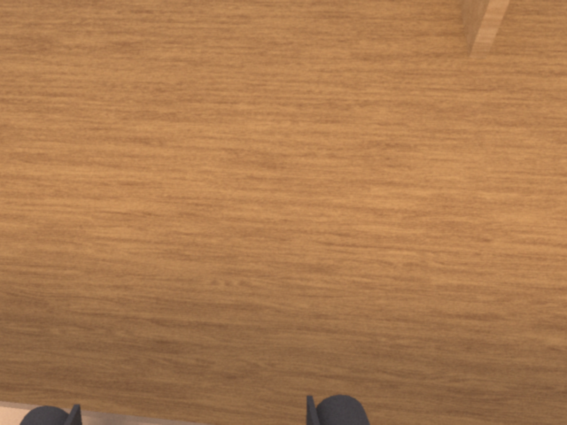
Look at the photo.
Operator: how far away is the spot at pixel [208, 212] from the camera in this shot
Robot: Around 1095mm
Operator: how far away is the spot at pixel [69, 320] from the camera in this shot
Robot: Around 963mm
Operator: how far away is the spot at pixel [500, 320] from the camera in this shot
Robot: Around 959mm
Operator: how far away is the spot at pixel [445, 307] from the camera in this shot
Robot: Around 973mm
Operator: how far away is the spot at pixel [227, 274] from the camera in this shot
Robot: Around 1013mm
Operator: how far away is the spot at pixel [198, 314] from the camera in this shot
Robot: Around 968mm
